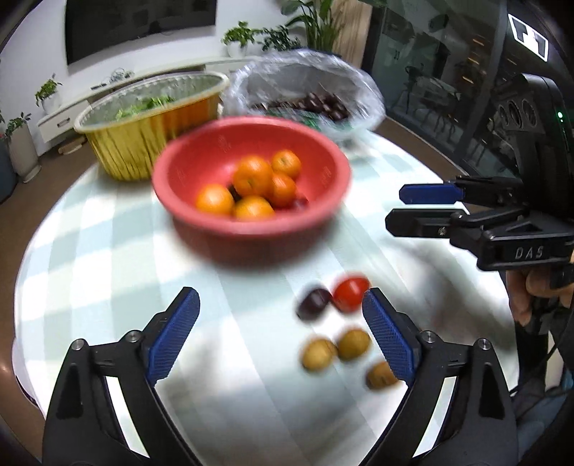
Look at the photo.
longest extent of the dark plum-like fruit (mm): 30
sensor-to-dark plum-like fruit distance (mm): 154
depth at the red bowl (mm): 147
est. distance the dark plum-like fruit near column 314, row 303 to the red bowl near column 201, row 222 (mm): 99
